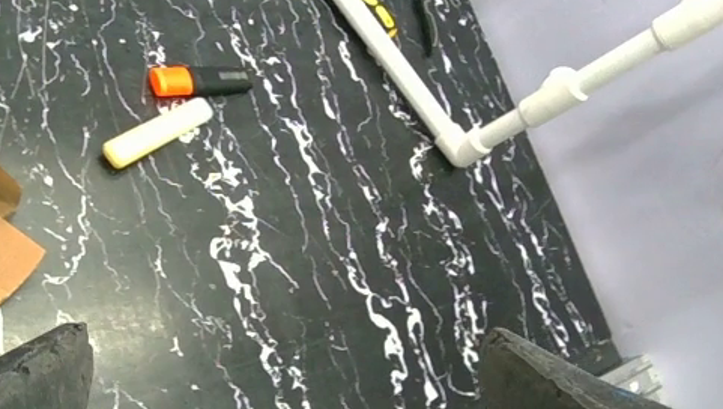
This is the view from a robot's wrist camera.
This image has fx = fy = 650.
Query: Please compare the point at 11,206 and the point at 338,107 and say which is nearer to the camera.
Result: point at 11,206
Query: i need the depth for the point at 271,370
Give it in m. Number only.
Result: 0.541
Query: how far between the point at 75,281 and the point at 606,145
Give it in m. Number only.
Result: 0.703
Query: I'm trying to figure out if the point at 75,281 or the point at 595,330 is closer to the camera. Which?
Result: point at 75,281
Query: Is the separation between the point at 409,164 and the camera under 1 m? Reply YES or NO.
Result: YES.
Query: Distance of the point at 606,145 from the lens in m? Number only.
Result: 0.903
